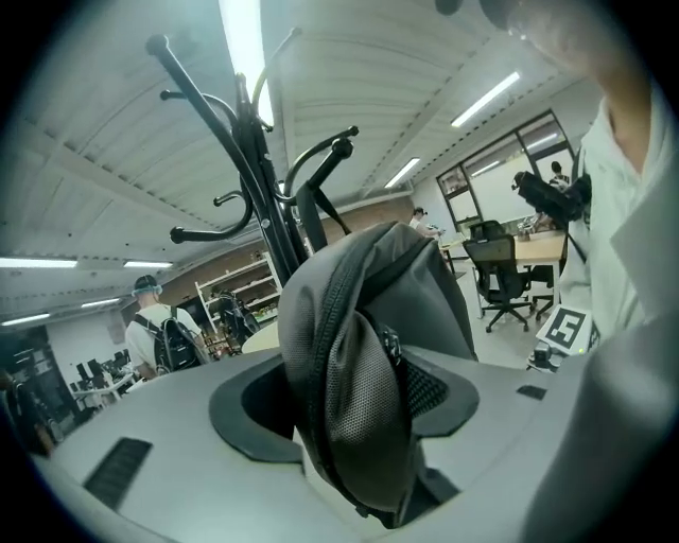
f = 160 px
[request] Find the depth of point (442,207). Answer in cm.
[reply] Somewhere near 377.8 centimeters.
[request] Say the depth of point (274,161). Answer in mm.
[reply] It's about 1769 millimeters away.
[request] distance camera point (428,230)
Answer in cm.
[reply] Roughly 255.2 centimeters from the viewpoint.
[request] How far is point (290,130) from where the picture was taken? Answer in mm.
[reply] Its depth is about 1210 millimeters.
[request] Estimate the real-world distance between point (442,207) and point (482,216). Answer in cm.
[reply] Best guess: 106.3 centimeters.
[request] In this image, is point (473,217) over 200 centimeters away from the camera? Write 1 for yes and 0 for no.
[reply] 1
